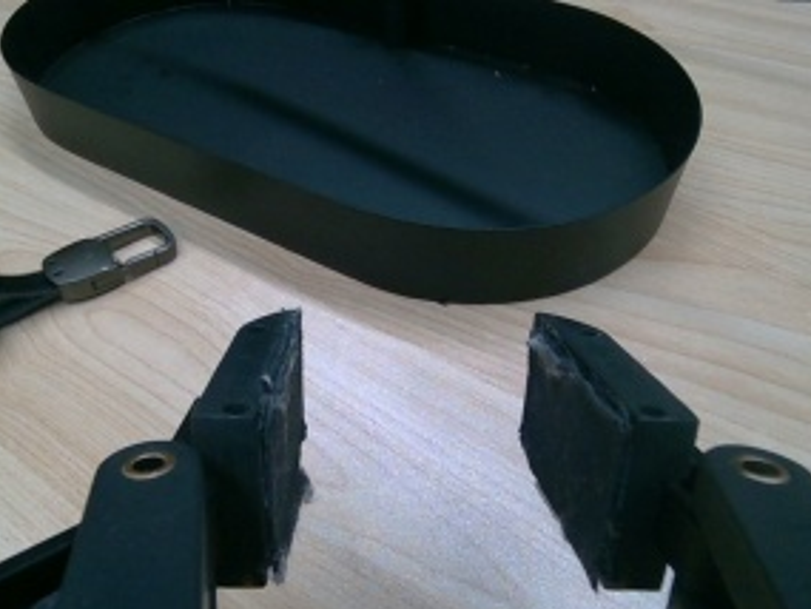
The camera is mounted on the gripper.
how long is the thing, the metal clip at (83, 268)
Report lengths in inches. Best guess, 1.7 inches.
